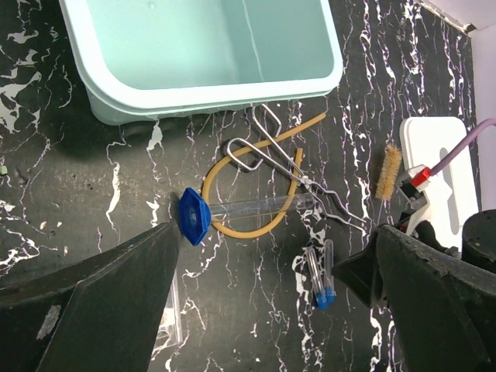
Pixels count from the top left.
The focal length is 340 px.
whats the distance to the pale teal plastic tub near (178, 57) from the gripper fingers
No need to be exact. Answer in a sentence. Measured from the fingertips, the pale teal plastic tub is 289mm away.
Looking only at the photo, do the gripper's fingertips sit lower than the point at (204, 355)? No.
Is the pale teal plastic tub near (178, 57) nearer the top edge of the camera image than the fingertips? Yes.
